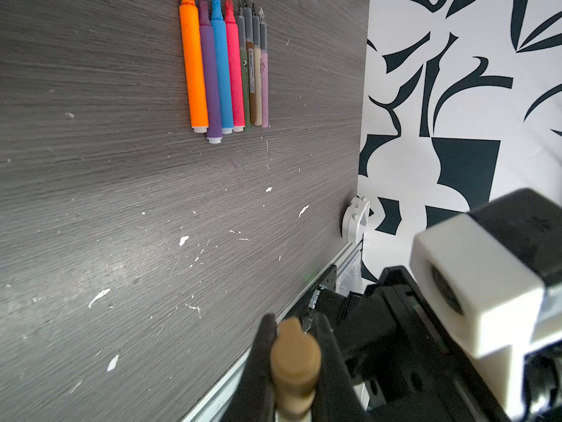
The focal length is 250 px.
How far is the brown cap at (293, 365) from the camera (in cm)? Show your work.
Real span ~ 1.2 cm
Endpoints: (270, 365), (320, 365)
Span in the image = 320 - 270 = 50 px
Distance from the camera = focal length * real span / span in the image = 250 * 1.2 / 50 = 6.0 cm
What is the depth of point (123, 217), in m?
0.202
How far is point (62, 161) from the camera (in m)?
0.166
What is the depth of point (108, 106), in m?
0.183
